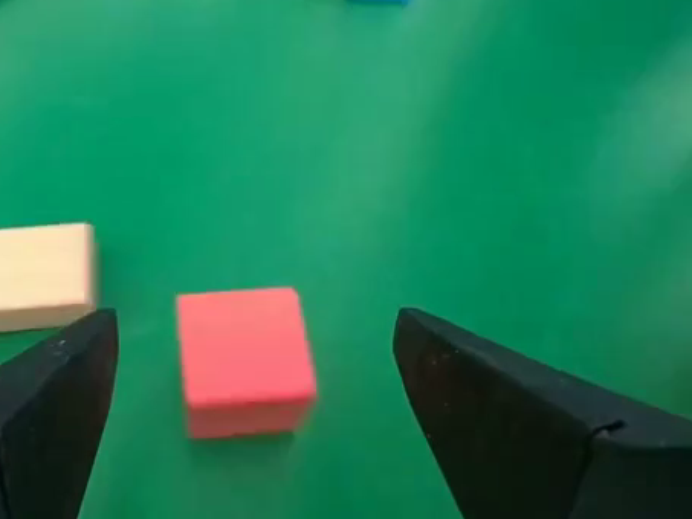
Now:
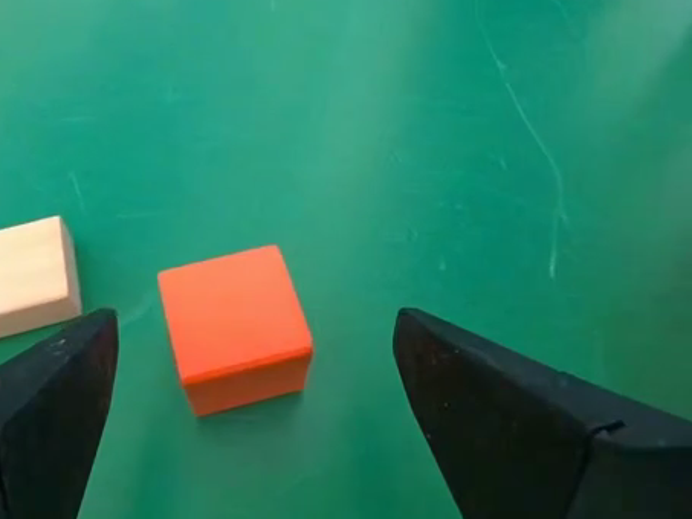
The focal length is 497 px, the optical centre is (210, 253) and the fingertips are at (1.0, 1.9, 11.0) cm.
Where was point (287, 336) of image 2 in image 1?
[292, 375]
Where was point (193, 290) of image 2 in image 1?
[209, 319]
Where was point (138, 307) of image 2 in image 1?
[150, 322]
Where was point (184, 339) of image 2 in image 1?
[194, 364]
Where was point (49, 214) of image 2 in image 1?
[75, 219]
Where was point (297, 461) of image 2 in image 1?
[289, 495]
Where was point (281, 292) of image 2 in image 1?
[292, 334]
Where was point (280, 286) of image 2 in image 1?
[292, 328]
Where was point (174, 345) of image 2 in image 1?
[185, 369]
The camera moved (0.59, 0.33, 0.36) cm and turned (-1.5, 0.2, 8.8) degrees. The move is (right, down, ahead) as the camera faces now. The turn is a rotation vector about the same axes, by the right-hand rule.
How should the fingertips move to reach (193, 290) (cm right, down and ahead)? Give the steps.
Match in image 1: (209, 319)
Lens distortion: small
Without the rotation = (209, 319) rotated by (1.5, -0.2, -8.8) degrees = (216, 305)
Disparity in x = 216 - 193 = 23 px
Pixels from centre = 216 - 210 = 6 px
Depth = (focal length * move right - pixels from centre * move ahead) / disparity = (497 * 0.59 - 6 * 0.36) / 23 = (293.23 - 2.16) / 23 = 291.07 / 23 = 12.7 cm
Right of the camera = (x - centre x) * depth / focal length = (193 - 210) * 12.7 / 497 = -0.4 cm
Down from the camera = (y - centre y) * depth / focal length = (290 - 253) * 12.7 / 497 = 0.9 cm
From the fingertips = (right, down, depth) - fingertips = (-0.4, 0.9, 12.7) - (1.0, 1.9, 11.0) = (-1.4, -1.0, 1.7) cm
Between the fingers? no
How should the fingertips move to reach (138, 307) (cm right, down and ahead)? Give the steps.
Match in image 1: (150, 322)
Lens distortion: small
Without the rotation = (150, 322) rotated by (1.5, -0.2, -8.8) degrees = (159, 317)
Disparity in x = 159 - 138 = 21 px
Pixels from centre = 159 - 210 = -51 px
Depth = (focal length * move right - pixels from centre * move ahead) / disparity = (497 * 0.59 - (-51) * 0.36) / 21 = (293.23 - (-18.36)) / 21 = 311.59 / 21 = 14.8 cm
Right of the camera = (x - centre x) * depth / focal length = (138 - 210) * 14.8 / 497 = -2.1 cm
Down from the camera = (y - centre y) * depth / focal length = (307 - 253) * 14.8 / 497 = 1.6 cm
From the fingertips = (right, down, depth) - fingertips = (-2.1, 1.6, 14.8) - (1.0, 1.9, 11.0) = (-3.1, -0.3, 3.8) cm
Between the fingers? no
